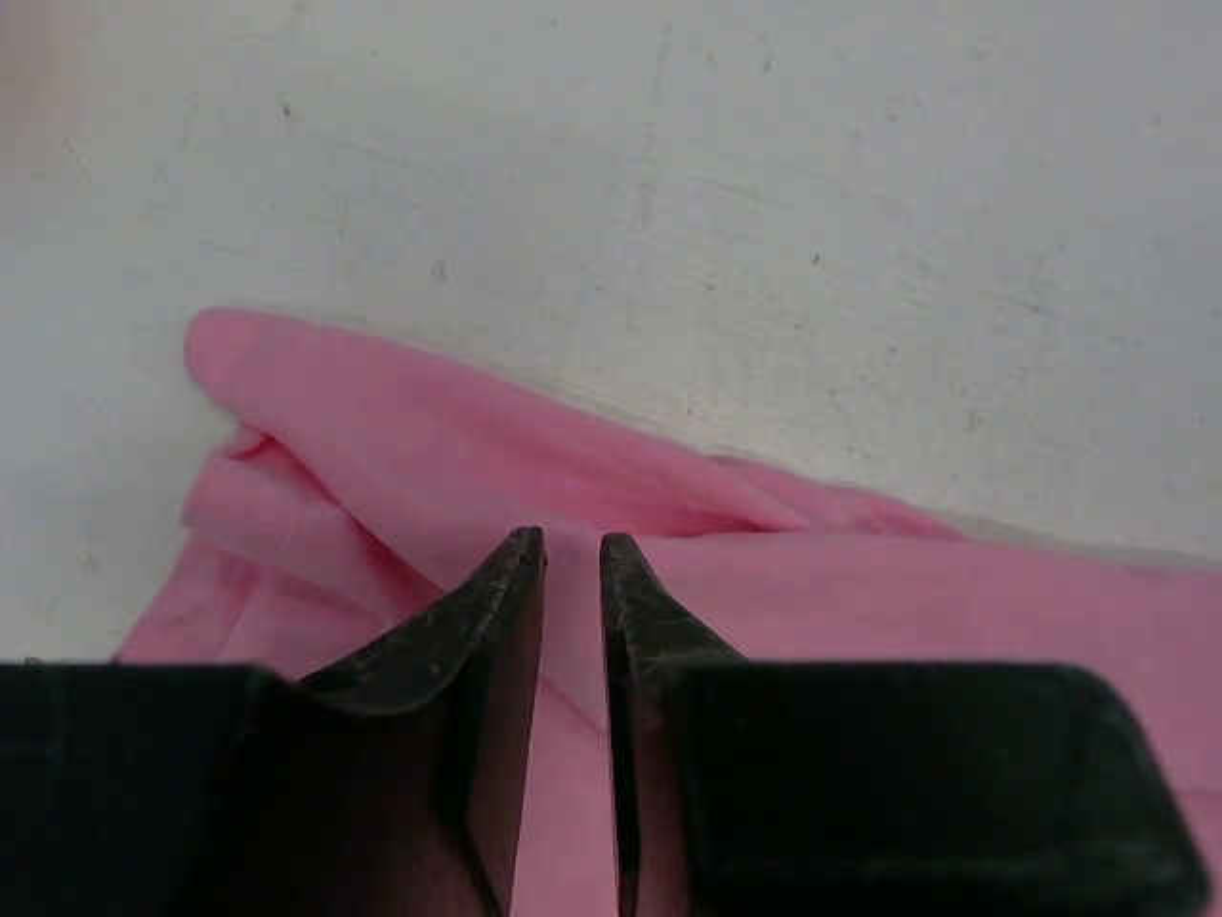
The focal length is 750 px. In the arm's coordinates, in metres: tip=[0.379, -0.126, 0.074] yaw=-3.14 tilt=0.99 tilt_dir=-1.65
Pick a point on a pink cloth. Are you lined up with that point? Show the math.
Pink cloth: at (379, 467)
Going straight down, the gripper lands at: (554, 548)
Gap right in the picture: about -0.047 m
Gap up in the picture: about 0.021 m
Picture right, in the arm's axes = (cos(yaw), sin(yaw)) = (cos(-3.14), sin(-3.14)) = (-1.000, -0.002)
Picture up, in the arm's axes = (-sin(yaw), cos(yaw)) = (0.002, -1.000)
Move = gap right * picture right + gap up * picture up = -0.047 * (-1.000, -0.002) + 0.021 * (0.002, -1.000) = (0.047, -0.021) m
New position = tip + move = (0.379, -0.126) + (0.047, -0.021) = (0.426, -0.147) m
Length of the move = sqrt(0.047^2 + (-0.021)^2) = 0.051 m
Lined up (within 0.02 m)? 0.051 >= 0.02, so no
